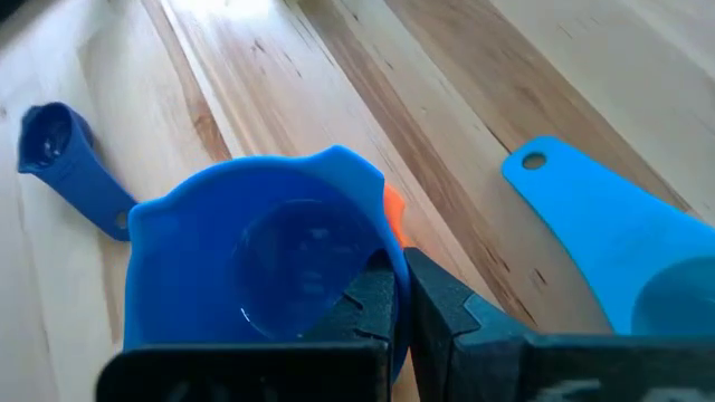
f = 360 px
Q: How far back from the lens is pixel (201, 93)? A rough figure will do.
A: around 0.25 meters
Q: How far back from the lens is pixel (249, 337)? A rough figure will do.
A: around 0.13 meters
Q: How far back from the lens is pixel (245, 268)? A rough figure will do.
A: around 0.13 meters
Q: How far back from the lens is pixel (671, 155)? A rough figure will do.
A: around 0.16 meters
